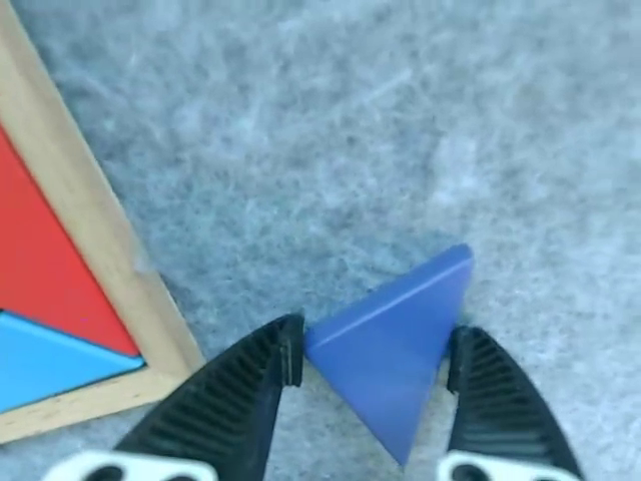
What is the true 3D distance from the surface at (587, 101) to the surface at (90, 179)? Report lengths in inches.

4

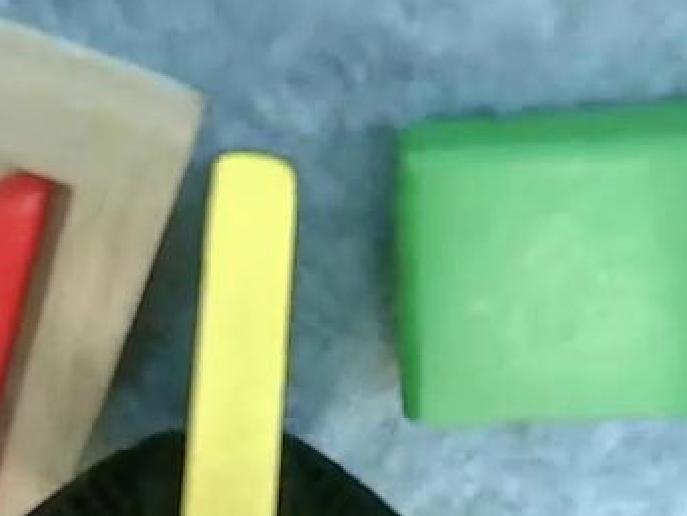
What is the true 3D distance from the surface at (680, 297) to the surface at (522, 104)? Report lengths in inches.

1

